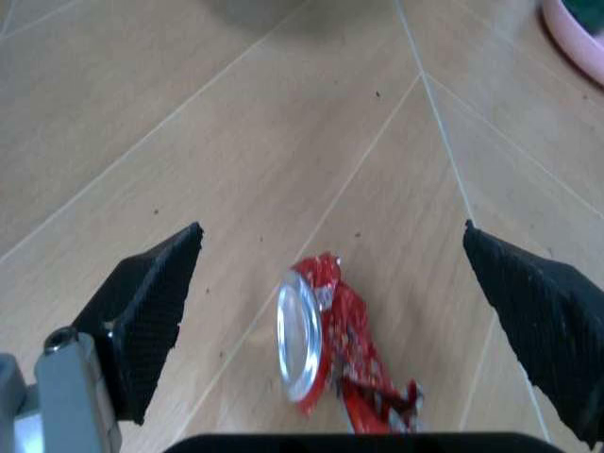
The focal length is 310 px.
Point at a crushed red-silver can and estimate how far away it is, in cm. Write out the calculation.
Location: (326, 346)
Endpoints: (286, 391), (370, 338)
Apparent size = √((370 - 286)² + (391 - 338)²) = 99 px
True size ≈ 5.5 cm
Distance from the camera = focal length · true size / apparent size = 310 · 5.5 / 99 = 17.2 cm
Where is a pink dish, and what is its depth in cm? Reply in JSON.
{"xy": [583, 47], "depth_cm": 37.6}
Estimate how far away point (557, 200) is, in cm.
30.0
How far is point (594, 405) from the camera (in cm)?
6.8
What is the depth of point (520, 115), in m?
0.342
